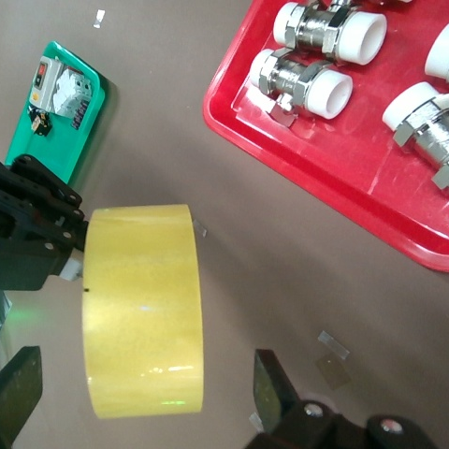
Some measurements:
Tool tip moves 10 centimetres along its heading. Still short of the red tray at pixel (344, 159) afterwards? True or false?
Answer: True
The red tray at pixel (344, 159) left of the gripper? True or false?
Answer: False
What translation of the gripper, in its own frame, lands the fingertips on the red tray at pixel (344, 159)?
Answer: Right: 18.1 centimetres, up: 10.3 centimetres, forward: 20.7 centimetres
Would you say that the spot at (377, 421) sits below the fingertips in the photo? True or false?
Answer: True
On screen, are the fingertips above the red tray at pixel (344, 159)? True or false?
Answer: False
